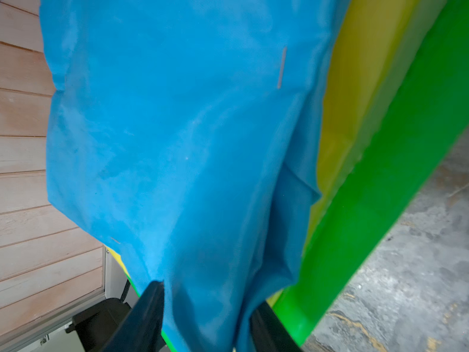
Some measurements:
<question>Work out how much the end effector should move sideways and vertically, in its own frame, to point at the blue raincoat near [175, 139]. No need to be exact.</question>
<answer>left by 2 cm, up by 6 cm</answer>
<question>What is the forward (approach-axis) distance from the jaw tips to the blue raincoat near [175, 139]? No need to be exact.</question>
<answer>about 4 cm</answer>
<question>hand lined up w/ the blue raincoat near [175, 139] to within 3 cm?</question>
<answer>no</answer>
